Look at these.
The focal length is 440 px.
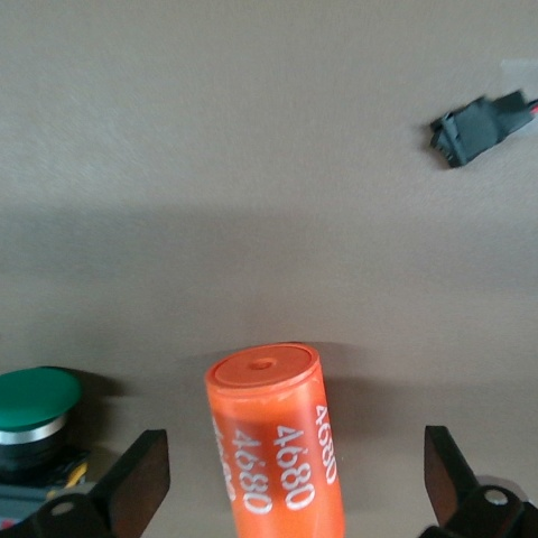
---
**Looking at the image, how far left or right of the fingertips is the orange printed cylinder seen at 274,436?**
Left by 0.8 centimetres.

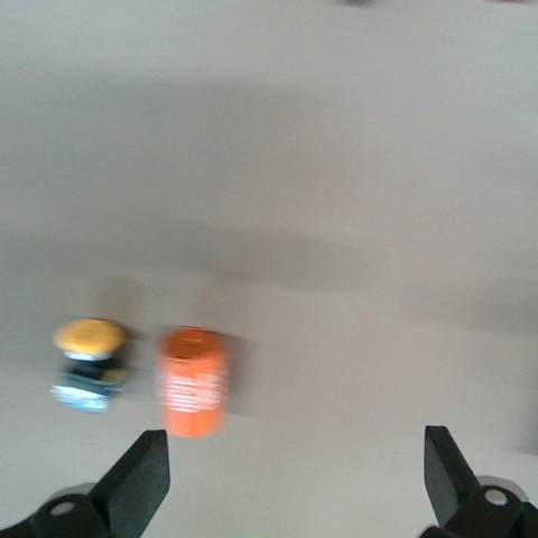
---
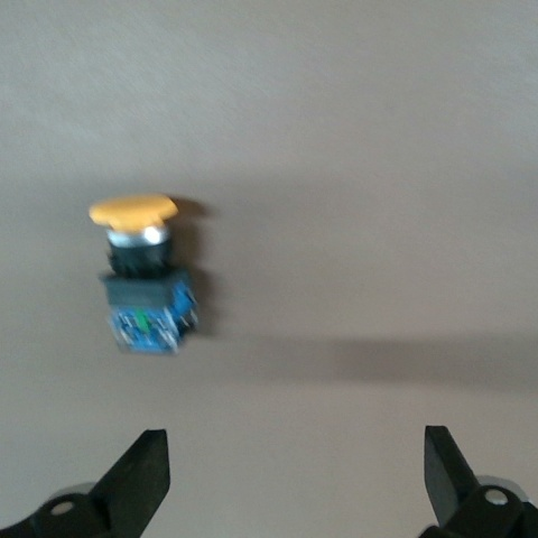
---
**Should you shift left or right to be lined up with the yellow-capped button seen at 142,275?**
Left.

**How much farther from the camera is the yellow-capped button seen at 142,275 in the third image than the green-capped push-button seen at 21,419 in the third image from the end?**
4.3 centimetres.

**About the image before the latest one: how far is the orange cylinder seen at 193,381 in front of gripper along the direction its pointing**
16.5 centimetres.

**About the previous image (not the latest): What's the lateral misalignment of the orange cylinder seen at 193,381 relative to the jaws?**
Left by 9.2 centimetres.

